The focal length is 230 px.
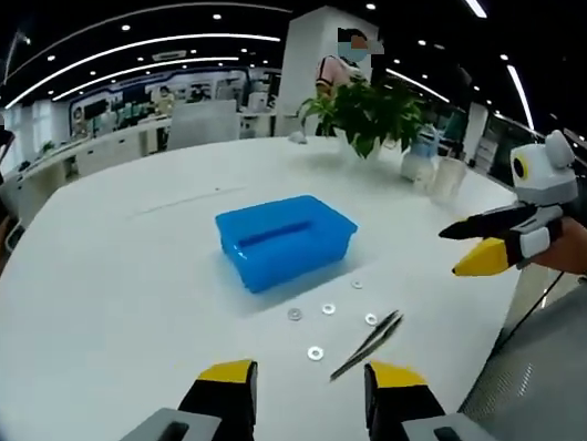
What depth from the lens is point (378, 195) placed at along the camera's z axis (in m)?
0.572

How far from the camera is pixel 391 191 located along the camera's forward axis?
609 millimetres

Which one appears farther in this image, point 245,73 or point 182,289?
point 245,73

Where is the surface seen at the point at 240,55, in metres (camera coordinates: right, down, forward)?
(-1.323, -3.975, 4.516)

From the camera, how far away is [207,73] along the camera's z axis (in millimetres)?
4730

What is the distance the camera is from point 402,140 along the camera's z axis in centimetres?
64.0

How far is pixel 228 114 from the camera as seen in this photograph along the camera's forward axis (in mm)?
1332

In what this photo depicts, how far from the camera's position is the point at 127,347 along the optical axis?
18.3 centimetres

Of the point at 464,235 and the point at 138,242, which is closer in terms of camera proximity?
the point at 464,235

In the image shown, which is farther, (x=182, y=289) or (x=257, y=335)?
(x=182, y=289)

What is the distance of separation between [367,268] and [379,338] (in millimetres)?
120

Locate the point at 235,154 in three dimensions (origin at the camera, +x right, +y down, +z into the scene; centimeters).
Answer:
(-21.3, -24.3, 81.7)

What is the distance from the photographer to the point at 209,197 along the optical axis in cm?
49.6

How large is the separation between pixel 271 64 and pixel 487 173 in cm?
585.1

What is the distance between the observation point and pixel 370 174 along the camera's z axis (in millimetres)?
722

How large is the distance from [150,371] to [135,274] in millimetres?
162

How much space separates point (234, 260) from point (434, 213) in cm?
49.3

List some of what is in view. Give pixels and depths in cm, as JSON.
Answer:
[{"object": "tweezers", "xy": [367, 345], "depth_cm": 21.4}, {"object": "container", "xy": [285, 237], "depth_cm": 37.7}]
